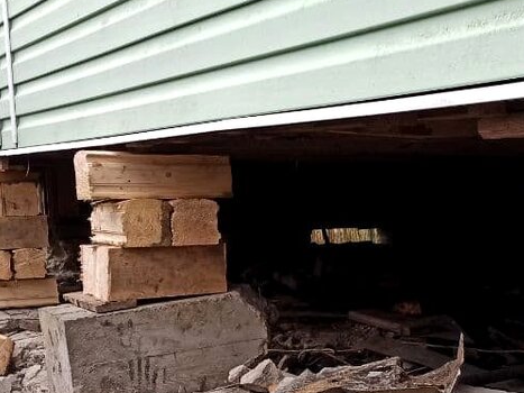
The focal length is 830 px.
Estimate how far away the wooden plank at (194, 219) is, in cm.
416.8
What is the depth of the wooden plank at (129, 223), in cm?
400.8
